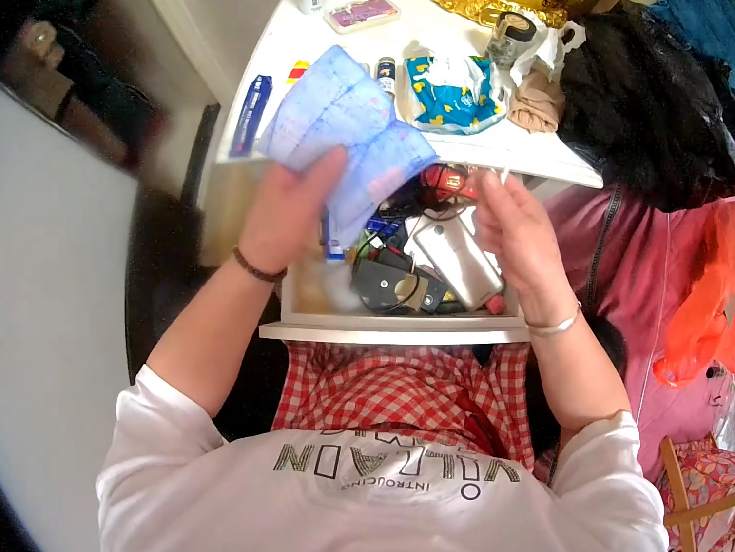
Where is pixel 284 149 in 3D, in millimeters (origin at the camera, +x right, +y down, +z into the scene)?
(-65, -94, 207)

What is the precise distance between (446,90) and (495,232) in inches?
5.98

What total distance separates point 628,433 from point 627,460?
49mm

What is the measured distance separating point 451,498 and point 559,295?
20.4 cm

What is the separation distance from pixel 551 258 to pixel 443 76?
206mm

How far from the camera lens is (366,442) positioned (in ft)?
0.81

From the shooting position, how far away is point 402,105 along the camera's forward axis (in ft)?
0.89

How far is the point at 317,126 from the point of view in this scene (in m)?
0.21

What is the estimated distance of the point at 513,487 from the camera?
0.19 m

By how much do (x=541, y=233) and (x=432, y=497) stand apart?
24.1 centimetres

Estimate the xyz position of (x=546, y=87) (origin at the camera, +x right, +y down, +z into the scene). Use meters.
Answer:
(0.211, -0.235, 0.268)

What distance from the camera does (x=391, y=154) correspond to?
0.715 feet

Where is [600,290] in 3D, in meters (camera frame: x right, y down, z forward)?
(0.351, 0.024, 0.355)

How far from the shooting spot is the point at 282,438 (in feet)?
0.81

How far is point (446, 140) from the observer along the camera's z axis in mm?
279

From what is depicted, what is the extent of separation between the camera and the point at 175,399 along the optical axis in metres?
0.22

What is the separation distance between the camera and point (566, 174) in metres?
0.28

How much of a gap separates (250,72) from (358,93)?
0.20 meters
